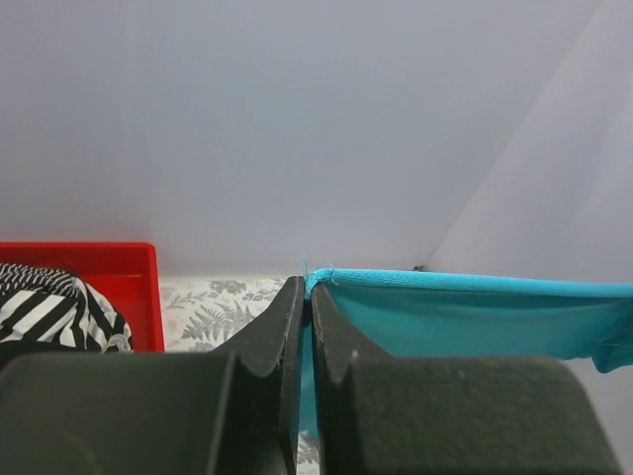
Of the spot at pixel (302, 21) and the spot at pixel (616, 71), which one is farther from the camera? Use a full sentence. In this photo, of the spot at pixel (616, 71) and the spot at pixel (302, 21), the more distant one is the spot at pixel (616, 71).
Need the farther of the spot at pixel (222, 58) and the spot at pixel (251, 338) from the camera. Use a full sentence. Between the spot at pixel (222, 58) and the spot at pixel (251, 338), the object deeper in the scene is the spot at pixel (222, 58).
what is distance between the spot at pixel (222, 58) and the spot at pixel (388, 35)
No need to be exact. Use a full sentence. Between the spot at pixel (222, 58) and the spot at pixel (388, 35), the distance is 0.29 m.
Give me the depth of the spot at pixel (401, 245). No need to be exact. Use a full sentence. The distance from the camera to the spot at pixel (401, 245) is 1.05 m.
